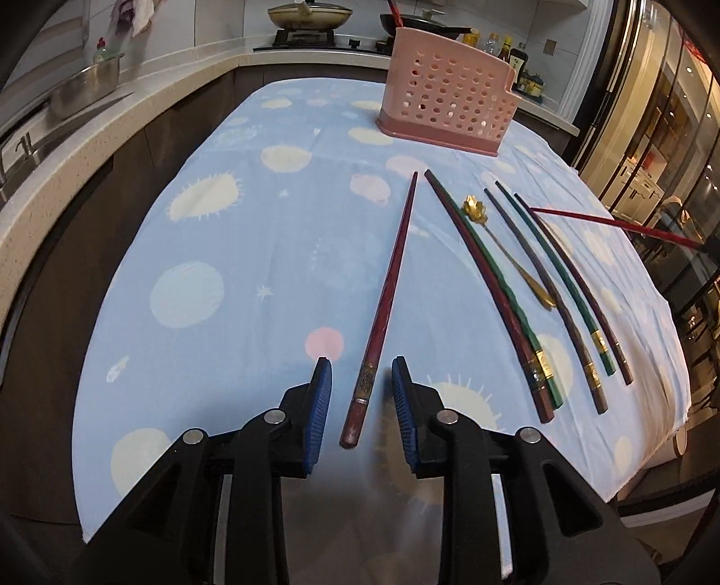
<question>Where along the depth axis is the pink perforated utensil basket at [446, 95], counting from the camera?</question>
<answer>10.3 inches.</answer>
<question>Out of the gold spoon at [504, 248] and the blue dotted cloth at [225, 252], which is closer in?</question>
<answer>The blue dotted cloth.</answer>
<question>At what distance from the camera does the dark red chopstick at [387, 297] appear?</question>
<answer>6.2 inches.</answer>
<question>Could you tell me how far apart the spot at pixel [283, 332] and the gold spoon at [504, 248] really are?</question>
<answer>7.2 inches.</answer>
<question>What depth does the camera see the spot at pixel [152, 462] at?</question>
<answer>3.2 inches.</answer>
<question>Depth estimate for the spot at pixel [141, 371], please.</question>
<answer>4.2 inches.</answer>
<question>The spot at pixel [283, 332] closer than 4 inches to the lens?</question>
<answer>No.</answer>
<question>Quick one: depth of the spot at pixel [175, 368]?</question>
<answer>4.5 inches.</answer>
